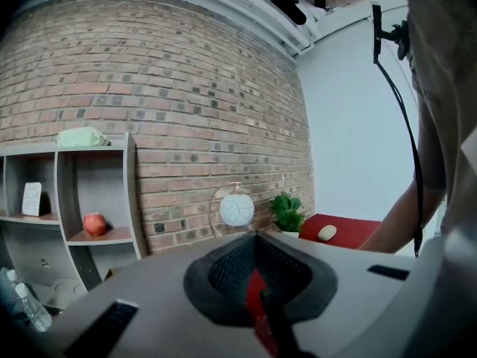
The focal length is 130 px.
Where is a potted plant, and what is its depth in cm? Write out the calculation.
Position in the image: (284, 207)
Edge pixels: (272, 208), (303, 219)
Size in the image = √((303 - 272)² + (219 - 208)²) = 33 px
Real size ≈ 19.4 cm
Depth = focal length × real size / size in the image = 130 × 19.4 / 33 = 76.4 cm
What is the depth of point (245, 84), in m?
0.769
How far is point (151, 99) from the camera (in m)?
0.428
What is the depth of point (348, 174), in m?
0.998
